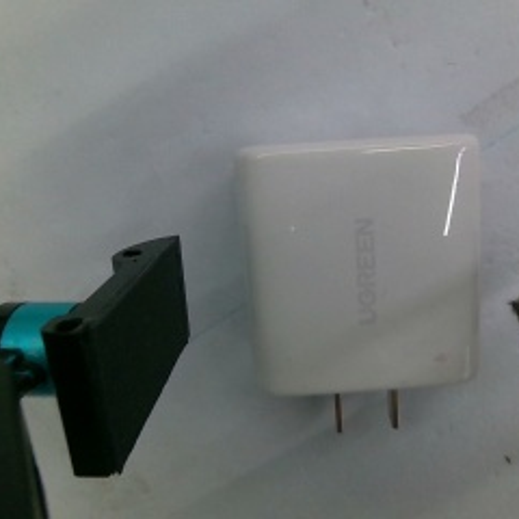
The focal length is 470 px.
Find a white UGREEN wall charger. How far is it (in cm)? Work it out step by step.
Pixel: (360, 208)
Opposite edges: (357, 140), (370, 387)
Apparent size = sqrt((370 - 357)^2 + (387 - 140)^2) = 247 px
True size ≈ 4.6 cm
Distance = focal length * true size / apparent size = 470 * 4.6 / 247 = 8.8 cm
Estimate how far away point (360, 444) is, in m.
0.124
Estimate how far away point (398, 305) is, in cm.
8.8
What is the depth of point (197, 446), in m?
0.123
